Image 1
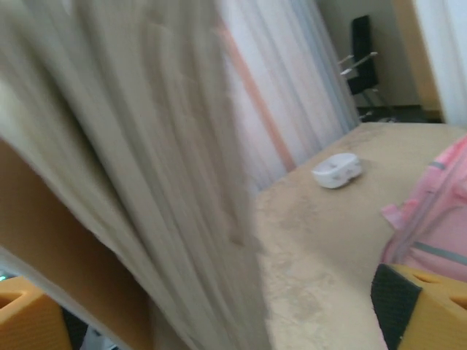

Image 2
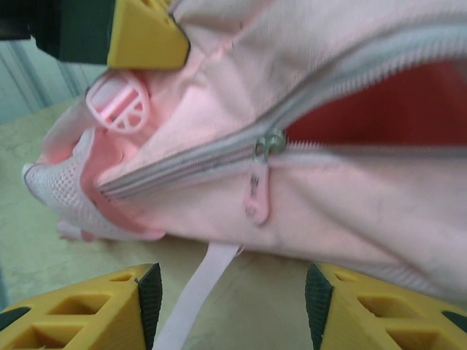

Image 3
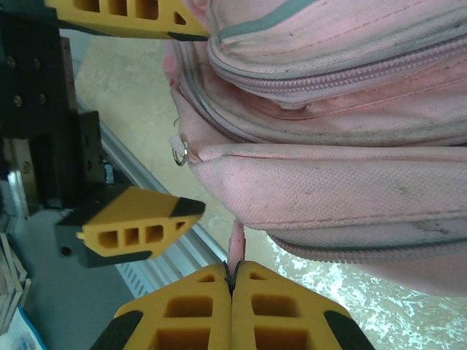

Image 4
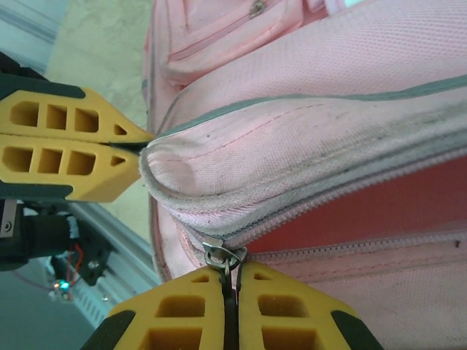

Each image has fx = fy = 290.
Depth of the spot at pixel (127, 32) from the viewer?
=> 444 mm
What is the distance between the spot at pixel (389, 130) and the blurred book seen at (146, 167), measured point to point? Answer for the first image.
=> 829 mm
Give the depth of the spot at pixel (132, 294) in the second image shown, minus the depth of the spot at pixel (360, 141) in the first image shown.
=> -711 mm
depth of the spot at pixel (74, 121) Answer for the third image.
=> 164 mm
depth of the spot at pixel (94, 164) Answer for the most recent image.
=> 127 mm
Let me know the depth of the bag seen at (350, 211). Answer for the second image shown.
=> 115 mm
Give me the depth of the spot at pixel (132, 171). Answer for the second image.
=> 155 mm
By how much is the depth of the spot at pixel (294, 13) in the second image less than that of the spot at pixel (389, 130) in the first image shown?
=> 661 mm
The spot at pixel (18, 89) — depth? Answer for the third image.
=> 125 mm
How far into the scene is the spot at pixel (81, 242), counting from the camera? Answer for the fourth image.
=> 431 mm
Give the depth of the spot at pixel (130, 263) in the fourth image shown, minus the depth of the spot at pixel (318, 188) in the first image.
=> -291 mm
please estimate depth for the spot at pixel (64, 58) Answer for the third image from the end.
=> 156 mm
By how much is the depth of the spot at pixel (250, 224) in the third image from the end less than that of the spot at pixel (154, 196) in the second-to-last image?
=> 39 mm
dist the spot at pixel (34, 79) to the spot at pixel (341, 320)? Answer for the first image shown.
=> 415 mm
